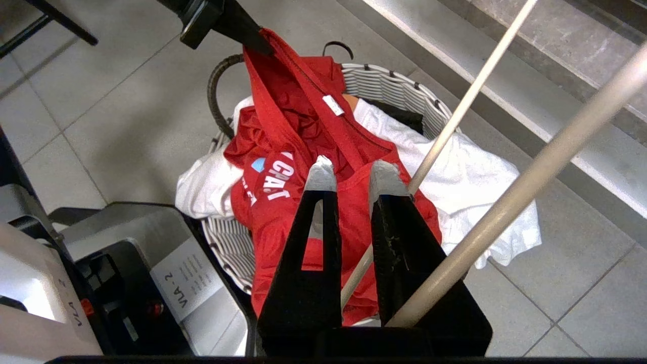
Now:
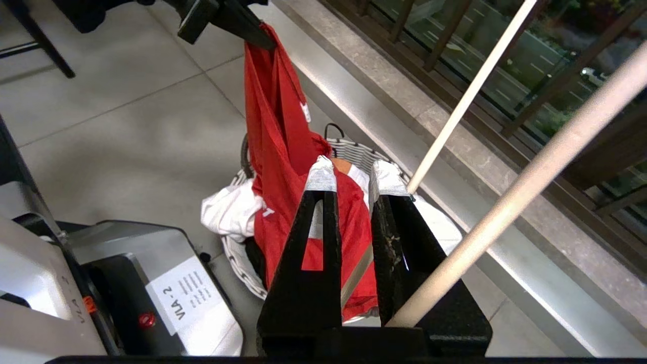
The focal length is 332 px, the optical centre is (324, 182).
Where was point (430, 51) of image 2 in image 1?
out of view
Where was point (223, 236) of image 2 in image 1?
[203, 219]
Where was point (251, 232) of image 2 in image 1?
[231, 212]
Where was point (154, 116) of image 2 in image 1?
[172, 69]
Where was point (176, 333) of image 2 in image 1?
[181, 322]
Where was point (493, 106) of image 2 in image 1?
out of view
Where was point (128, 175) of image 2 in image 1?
[157, 139]
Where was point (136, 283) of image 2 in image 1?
[141, 269]
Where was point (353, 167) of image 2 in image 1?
[360, 103]
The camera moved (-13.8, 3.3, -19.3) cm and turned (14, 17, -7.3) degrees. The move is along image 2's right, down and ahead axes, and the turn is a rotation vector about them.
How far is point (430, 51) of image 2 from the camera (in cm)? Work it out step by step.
Same point in image 1: out of view, so can't triangulate
Depth ≈ 85.4 cm
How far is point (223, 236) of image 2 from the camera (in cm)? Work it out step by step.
Same point in image 1: (203, 219)
Lens distortion: small
Corrected for the turn = (203, 219) rotated by (-14, -17, 7.3) degrees = (50, 293)
Shift in x = 50 - 223 = -173 px
Pixels from centre = 50 - 324 = -274 px
Depth = (focal length × move right - pixels from centre × move ahead) / shift = (332 × (-13.8) - (-274) × (-19.3)) / (-173) = (-4581.6 - 5288.2) / (-173) = -9869.8 / (-173) = 57.1 cm
